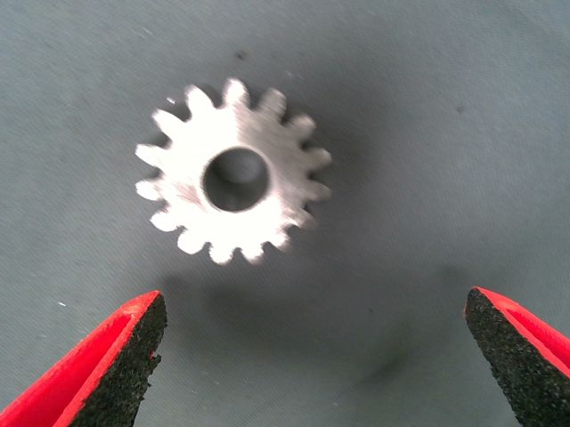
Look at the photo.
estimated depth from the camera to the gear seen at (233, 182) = 0.103 m
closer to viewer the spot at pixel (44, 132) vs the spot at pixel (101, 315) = The spot at pixel (44, 132)
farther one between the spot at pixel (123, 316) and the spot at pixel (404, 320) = The spot at pixel (404, 320)
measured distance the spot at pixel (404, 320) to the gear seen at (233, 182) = 0.084 m
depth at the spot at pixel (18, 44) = 0.084 m
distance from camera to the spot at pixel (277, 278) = 0.118 m
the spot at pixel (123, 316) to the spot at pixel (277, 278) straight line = 0.050 m
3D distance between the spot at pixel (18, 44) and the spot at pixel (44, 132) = 0.021 m
